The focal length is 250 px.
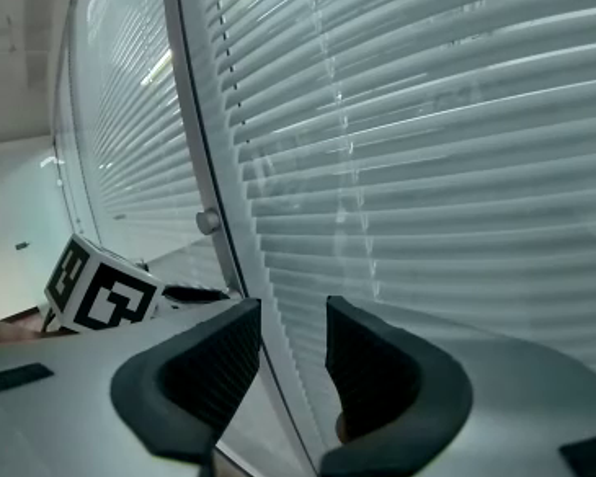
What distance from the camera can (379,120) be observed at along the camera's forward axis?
0.180m

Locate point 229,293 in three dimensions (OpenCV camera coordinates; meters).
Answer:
(-0.088, 0.073, 0.323)

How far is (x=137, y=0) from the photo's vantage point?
0.287 m

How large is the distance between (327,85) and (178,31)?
21.5cm

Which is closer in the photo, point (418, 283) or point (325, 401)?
point (418, 283)

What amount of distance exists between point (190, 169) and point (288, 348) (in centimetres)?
30.8

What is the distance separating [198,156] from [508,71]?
1.022 feet

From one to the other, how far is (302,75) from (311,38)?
37mm

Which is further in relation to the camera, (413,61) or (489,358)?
(489,358)

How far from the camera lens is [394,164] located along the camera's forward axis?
18.8 cm

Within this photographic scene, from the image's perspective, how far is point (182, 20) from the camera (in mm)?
213

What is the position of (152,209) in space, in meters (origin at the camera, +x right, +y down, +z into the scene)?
(-0.318, -0.051, 0.495)

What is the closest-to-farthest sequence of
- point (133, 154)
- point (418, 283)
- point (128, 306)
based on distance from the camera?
point (128, 306), point (418, 283), point (133, 154)

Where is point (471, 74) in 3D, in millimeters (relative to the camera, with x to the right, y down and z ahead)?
(123, -106, 126)

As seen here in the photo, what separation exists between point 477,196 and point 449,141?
0.152 ft

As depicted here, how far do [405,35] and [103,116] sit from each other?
0.807 metres

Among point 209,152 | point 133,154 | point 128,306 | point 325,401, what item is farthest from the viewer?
point 133,154

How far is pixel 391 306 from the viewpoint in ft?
0.805

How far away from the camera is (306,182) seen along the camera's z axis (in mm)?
247

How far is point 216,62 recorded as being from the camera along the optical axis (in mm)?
242

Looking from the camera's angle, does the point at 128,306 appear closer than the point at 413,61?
No

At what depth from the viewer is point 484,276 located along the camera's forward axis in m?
0.179

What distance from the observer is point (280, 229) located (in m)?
0.294
